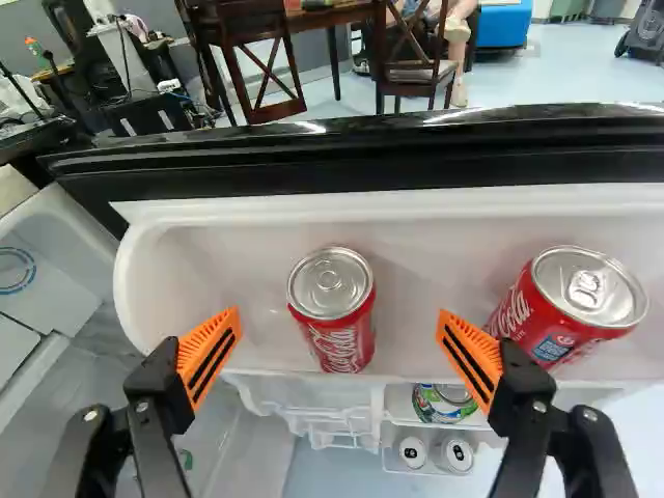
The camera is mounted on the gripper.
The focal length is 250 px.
closer to camera: point [133, 400] or point [62, 178]?

point [133, 400]

what depth is point [251, 485] at
[cm] Leave out the unit.

60.4

What depth does the camera see the green can at [445, 403] at? [cm] Leave out the unit.

26.1

what's the gap in depth from point [88, 148] to point [459, 47]
[cm] Leave out the unit.

191.8

Give the range difference of point [493, 257] relative to the red can at [334, 309]. [cm] Leave out the unit.

2.4

